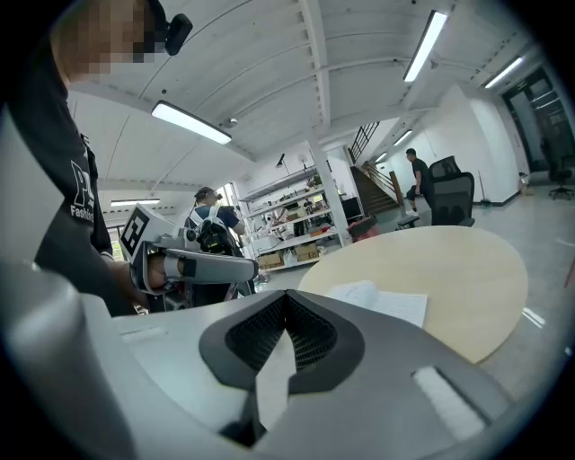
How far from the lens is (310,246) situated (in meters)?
2.64

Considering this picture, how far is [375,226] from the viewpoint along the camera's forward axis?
84.01 inches

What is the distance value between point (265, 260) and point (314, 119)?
322.7cm

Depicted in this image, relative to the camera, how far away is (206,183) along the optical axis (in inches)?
144.78

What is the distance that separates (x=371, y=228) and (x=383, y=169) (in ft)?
18.00

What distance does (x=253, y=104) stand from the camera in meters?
1.64

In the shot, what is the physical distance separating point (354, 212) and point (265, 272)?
3.29 meters

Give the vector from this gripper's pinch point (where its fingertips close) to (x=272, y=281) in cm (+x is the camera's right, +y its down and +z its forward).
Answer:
(-30.0, 110.8, 255.7)

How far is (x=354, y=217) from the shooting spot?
416.1 centimetres

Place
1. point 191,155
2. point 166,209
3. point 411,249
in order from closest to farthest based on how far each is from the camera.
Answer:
point 411,249 < point 191,155 < point 166,209

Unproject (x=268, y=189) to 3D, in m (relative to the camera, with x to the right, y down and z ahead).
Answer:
(-0.419, -0.785, 2.856)

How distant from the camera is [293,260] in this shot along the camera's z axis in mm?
2775

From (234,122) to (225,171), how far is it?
2185 mm

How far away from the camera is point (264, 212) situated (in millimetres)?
3000

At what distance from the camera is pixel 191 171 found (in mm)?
2737

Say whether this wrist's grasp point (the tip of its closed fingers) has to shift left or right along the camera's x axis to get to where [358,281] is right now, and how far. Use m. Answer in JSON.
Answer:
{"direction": "right", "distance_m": 0.296}

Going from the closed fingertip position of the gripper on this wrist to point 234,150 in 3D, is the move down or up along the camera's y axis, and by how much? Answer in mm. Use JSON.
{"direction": "up", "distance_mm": 1581}

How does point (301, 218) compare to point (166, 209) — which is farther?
point (166, 209)

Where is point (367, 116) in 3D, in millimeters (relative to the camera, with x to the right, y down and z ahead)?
(1835, -2523, 2363)

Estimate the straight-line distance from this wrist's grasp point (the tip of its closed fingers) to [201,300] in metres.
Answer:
0.14

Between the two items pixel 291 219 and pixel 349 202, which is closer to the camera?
pixel 291 219

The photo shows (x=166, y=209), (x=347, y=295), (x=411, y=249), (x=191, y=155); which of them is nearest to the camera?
(x=347, y=295)

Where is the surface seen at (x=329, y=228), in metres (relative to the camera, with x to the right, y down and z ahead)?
(0.872, 0.067, 2.763)

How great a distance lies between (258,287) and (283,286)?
2.003 feet

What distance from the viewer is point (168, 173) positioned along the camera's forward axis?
2.38 meters

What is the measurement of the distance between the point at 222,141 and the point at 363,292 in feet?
7.95

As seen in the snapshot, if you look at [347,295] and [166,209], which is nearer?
[347,295]
